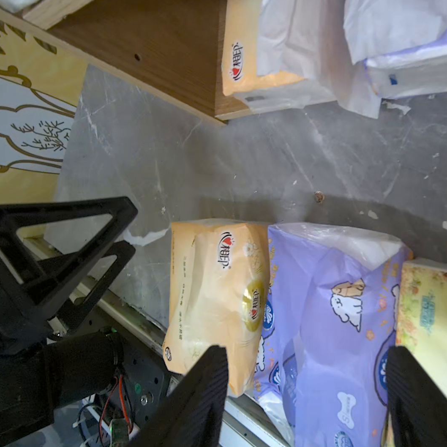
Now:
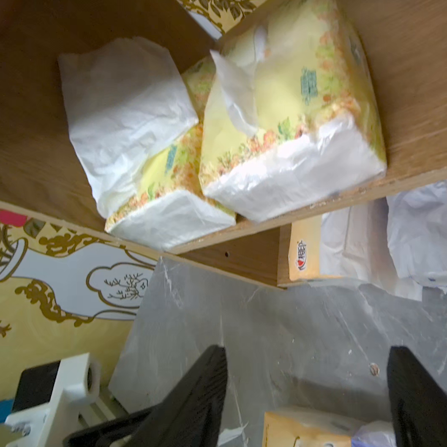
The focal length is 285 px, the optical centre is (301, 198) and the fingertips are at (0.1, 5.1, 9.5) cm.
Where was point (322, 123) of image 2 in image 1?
out of view
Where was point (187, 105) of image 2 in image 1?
out of view
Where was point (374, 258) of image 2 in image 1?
[326, 54]
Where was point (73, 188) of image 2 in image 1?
out of view
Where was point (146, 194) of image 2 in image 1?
out of view
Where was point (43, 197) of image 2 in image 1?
out of view
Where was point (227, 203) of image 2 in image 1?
out of view
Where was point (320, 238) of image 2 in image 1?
[258, 29]
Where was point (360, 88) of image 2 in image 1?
out of view
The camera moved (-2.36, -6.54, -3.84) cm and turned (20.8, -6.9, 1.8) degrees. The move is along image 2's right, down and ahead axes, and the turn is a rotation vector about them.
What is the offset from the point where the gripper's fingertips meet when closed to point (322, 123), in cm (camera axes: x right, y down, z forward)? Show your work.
Match in image 1: out of view, so can't triangulate
Estimated depth ≈ 12.4 cm
Right of the camera ≈ 0.9 cm
Down from the camera ≈ -3.1 cm
From the fingertips = (right, down, depth) - fingertips = (0.9, -3.1, 12.4) - (0.1, 5.1, 9.5) = (0.8, -8.2, 2.9) cm
If I closed now, would that point be between the fingertips? no
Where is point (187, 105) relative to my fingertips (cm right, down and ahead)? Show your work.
Match in image 1: out of view, so can't triangulate
Estimated depth ≈ 18.6 cm
Right of the camera ≈ -7.5 cm
Down from the camera ≈ -5.7 cm
From the fingertips = (right, down, depth) - fingertips = (-7.5, -5.7, 18.6) - (0.1, 5.1, 9.5) = (-7.6, -10.8, 9.1) cm
If I closed now, would that point be between the fingertips? no
